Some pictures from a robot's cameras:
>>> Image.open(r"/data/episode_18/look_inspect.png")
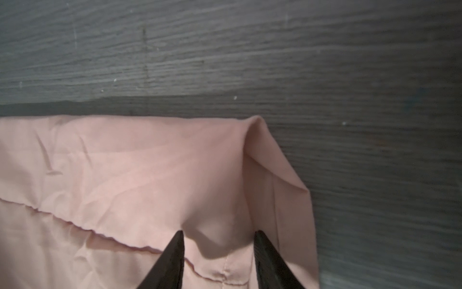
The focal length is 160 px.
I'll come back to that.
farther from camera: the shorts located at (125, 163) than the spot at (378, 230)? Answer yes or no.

yes

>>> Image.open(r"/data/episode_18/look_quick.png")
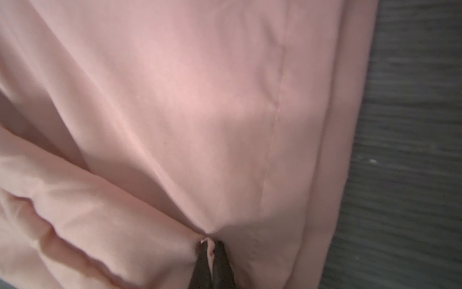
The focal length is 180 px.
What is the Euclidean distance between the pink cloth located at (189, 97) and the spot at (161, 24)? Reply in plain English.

My estimate is 3.0 cm.

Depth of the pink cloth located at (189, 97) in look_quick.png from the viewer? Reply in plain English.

Estimated at 7.6 cm.

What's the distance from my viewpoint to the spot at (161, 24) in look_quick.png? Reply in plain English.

Looks like 7.2 cm.

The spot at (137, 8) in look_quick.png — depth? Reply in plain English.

Roughly 7.4 cm.

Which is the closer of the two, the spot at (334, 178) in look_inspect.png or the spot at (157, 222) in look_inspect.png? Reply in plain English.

That would be the spot at (334, 178) in look_inspect.png.

